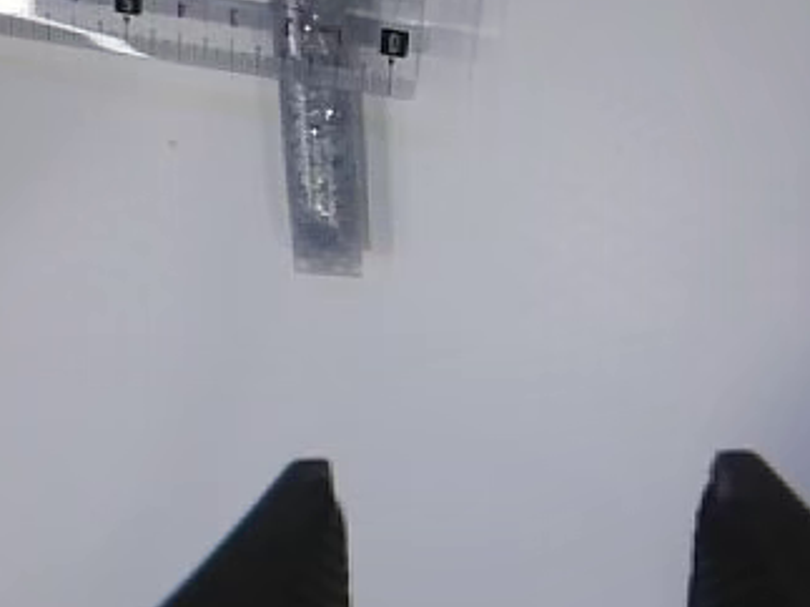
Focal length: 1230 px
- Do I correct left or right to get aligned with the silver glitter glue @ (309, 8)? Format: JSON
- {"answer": "left"}
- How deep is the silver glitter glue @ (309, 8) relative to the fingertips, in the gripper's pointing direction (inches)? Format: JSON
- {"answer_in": 4.9}
